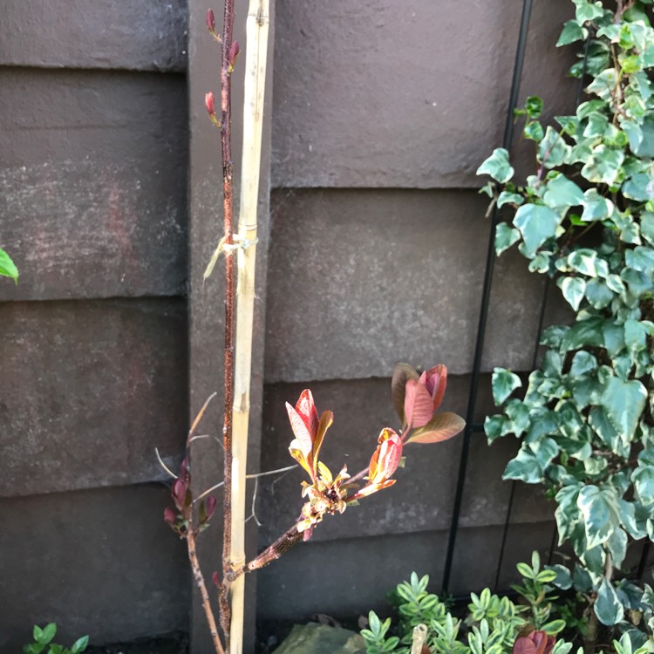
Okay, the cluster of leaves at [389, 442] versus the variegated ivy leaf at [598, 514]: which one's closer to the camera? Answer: cluster of leaves
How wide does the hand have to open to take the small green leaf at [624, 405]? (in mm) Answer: 46
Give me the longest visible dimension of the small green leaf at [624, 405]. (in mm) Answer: 67
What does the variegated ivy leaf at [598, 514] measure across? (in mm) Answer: 42
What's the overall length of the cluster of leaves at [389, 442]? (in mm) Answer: 144
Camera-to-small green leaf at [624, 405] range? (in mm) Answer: 1200
